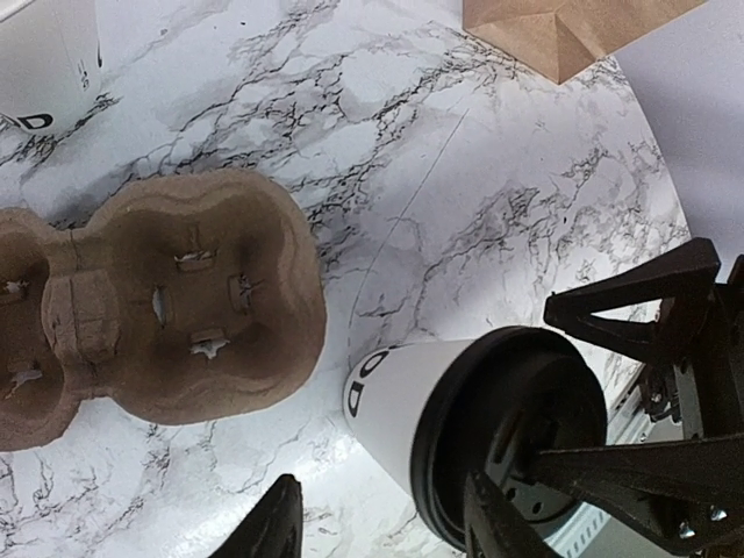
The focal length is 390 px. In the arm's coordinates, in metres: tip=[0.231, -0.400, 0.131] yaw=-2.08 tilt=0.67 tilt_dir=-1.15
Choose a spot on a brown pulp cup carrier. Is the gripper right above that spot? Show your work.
Brown pulp cup carrier: pixel (177, 308)
Spot straight below the gripper: (287, 405)
Offset right in the picture ≈ -0.058 m
Offset up in the picture ≈ 0.052 m
Picture right, in the arm's axes = (cos(yaw), sin(yaw)) = (cos(-2.08), sin(-2.08)) = (-0.487, -0.873)
Picture up, in the arm's axes = (-sin(yaw), cos(yaw)) = (0.873, -0.487)
Move = offset right × picture right + offset up × picture up = -0.058 × (-0.487, -0.873) + 0.052 × (0.873, -0.487) = (0.074, 0.025) m
Goal = tip + move = (0.231, -0.400) + (0.074, 0.025) = (0.305, -0.375) m
Distance to move = √(0.074² + 0.025²) = 0.078 m
Lined up (within 0.02 m)? 0.078 ≥ 0.02, so no
